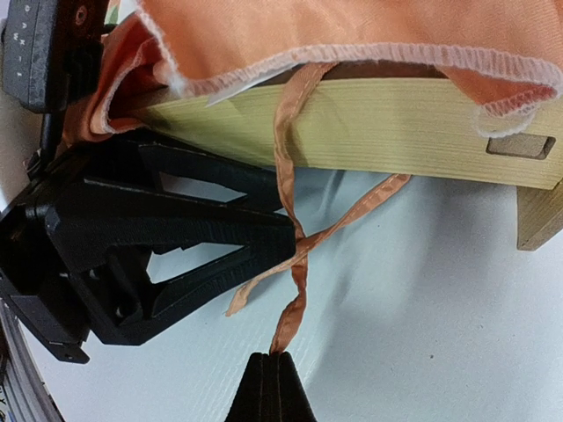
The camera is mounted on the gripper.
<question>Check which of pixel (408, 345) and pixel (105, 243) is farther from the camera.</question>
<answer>pixel (408, 345)</answer>
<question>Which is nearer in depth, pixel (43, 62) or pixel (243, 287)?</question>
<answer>pixel (43, 62)</answer>
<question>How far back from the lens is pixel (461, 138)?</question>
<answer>7.5 cm</answer>
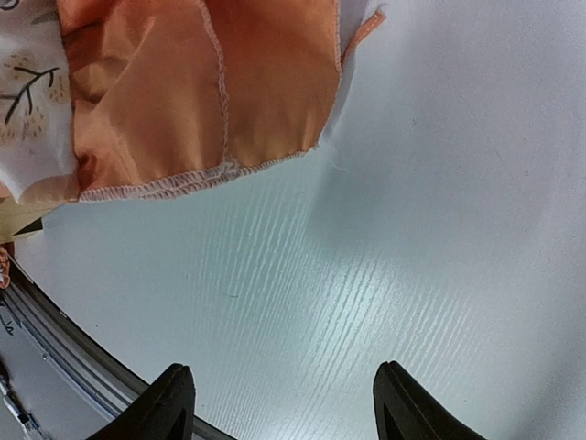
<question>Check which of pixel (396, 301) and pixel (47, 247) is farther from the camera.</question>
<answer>pixel (47, 247)</answer>
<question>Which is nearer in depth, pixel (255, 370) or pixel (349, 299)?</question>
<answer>pixel (349, 299)</answer>
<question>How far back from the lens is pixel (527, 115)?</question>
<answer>13.3 cm</answer>
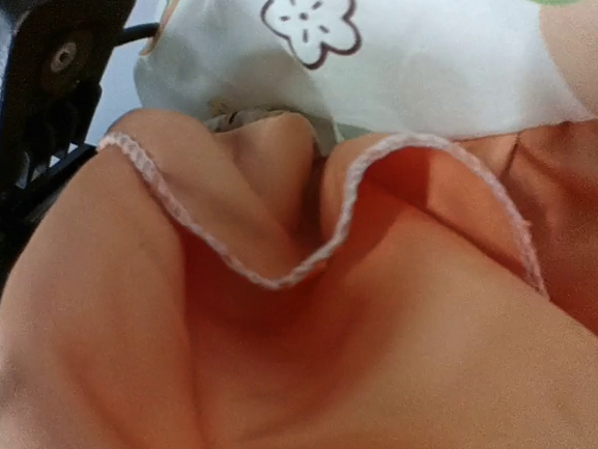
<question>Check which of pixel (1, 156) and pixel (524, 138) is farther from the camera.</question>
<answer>pixel (524, 138)</answer>
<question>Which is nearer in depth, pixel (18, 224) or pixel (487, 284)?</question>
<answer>pixel (487, 284)</answer>
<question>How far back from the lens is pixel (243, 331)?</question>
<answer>8.3 cm</answer>
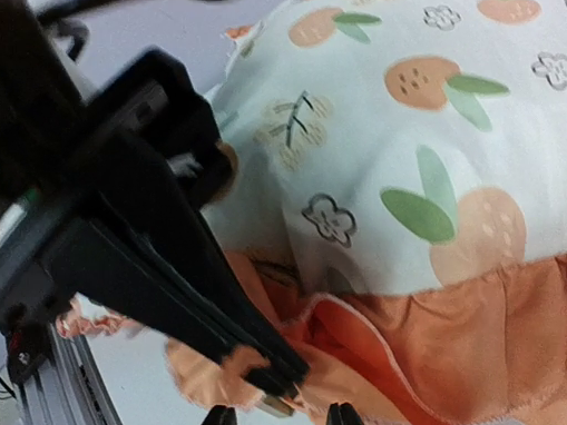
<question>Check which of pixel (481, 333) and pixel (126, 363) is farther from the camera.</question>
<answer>pixel (126, 363)</answer>
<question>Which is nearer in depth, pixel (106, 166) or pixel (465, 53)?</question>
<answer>pixel (106, 166)</answer>
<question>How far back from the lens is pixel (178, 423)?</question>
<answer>26.6 cm</answer>
